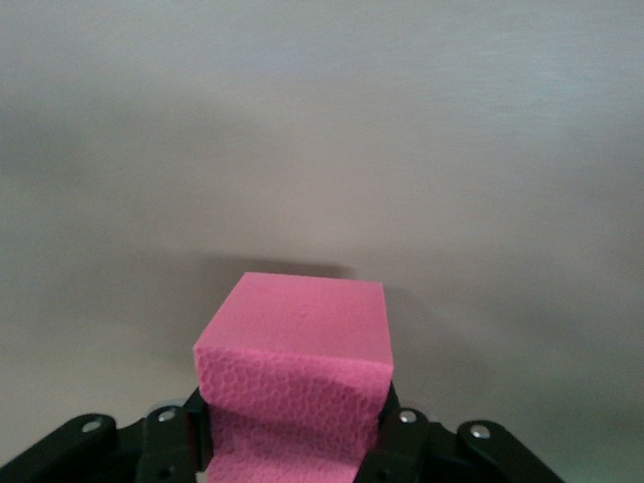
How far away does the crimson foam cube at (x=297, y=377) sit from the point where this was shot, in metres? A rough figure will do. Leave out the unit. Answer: 0.12
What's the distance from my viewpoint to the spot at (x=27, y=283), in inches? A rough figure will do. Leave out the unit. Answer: 8
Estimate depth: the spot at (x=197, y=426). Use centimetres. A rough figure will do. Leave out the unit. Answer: 12
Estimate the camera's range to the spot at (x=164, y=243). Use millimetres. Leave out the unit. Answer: 189
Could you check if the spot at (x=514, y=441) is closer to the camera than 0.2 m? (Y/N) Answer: Y
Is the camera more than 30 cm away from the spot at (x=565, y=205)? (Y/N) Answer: N
